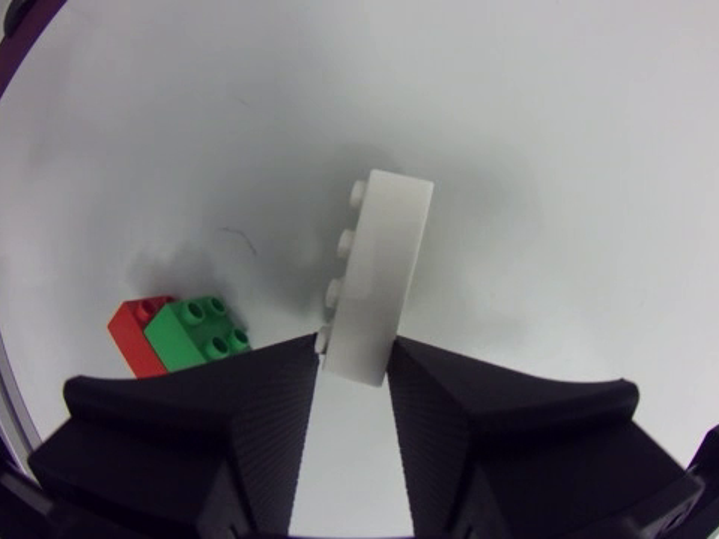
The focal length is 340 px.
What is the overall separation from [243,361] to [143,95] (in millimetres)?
166

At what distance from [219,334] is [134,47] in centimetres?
18.9

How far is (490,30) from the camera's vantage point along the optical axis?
11.5 cm

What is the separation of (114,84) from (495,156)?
22.0 centimetres

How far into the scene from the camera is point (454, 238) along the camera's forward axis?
123 mm

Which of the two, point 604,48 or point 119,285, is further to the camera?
point 119,285

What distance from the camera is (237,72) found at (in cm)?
13.5

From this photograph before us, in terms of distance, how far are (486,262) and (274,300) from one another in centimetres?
8.4

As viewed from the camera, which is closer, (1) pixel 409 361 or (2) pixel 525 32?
(1) pixel 409 361

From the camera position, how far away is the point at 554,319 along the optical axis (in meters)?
0.117

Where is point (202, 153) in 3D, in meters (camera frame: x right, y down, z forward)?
(-0.072, -0.052, 0.138)

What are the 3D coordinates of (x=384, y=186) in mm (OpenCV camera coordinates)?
(8, -27, 107)

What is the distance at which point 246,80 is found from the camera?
0.134 meters

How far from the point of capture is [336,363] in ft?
0.365

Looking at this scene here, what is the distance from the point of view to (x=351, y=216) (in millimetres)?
129

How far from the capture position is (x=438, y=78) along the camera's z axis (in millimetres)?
120
